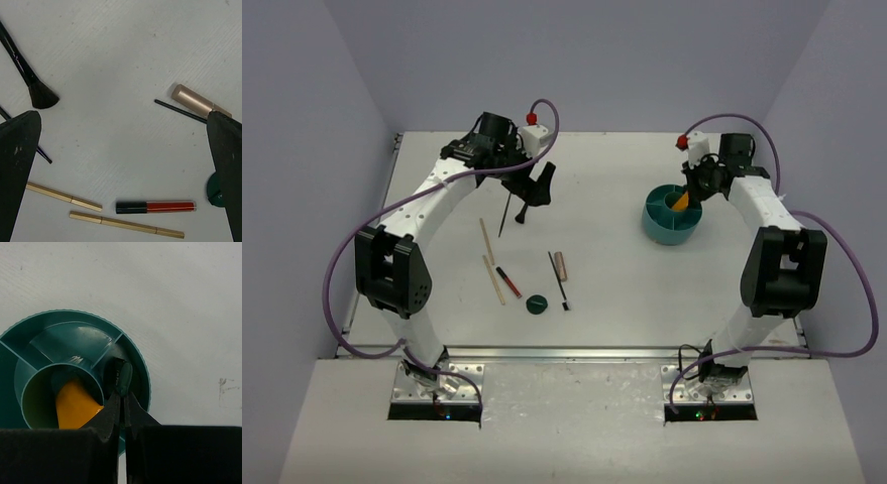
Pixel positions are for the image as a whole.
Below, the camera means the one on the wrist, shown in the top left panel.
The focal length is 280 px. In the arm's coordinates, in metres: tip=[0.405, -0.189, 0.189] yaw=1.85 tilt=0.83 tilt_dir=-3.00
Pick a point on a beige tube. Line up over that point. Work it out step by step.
Beige tube: pixel (196, 100)
Where the gripper would land: (106, 90)
Offset right in the image: about 0.105 m
Offset up in the image: about -0.012 m
Image right, in the arm's axes = (cos(yaw), sin(yaw)) = (cos(1.85), sin(1.85)) = (-0.276, 0.961)
Image up, in the arm's axes = (-sin(yaw), cos(yaw)) = (-0.961, -0.276)
Move = offset right * image right + offset up * image up = 0.105 * (-0.276, 0.961) + (-0.012) * (-0.961, -0.276) = (-0.017, 0.104) m
New position = tip + move = (0.405, -0.189) + (-0.017, 0.104) = (0.388, -0.085) m
Length of the move = sqrt((-0.017)^2 + 0.104^2) = 0.105 m
Already lined up (within 0.02 m)? 0.105 >= 0.02, so no
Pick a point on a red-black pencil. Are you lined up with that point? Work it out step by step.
Red-black pencil: pixel (157, 206)
Where the gripper would land: (106, 90)
Offset right in the image: about 0.060 m
Offset up in the image: about -0.146 m
Image right, in the arm's axes = (cos(yaw), sin(yaw)) = (cos(1.85), sin(1.85)) = (-0.276, 0.961)
Image up, in the arm's axes = (-sin(yaw), cos(yaw)) = (-0.961, -0.276)
Move = offset right * image right + offset up * image up = 0.060 * (-0.276, 0.961) + (-0.146) * (-0.961, -0.276) = (0.124, 0.098) m
New position = tip + move = (0.405, -0.189) + (0.124, 0.098) = (0.529, -0.091) m
Length of the move = sqrt(0.124^2 + 0.098^2) = 0.158 m
Lined up (within 0.02 m)? 0.158 >= 0.02, so no
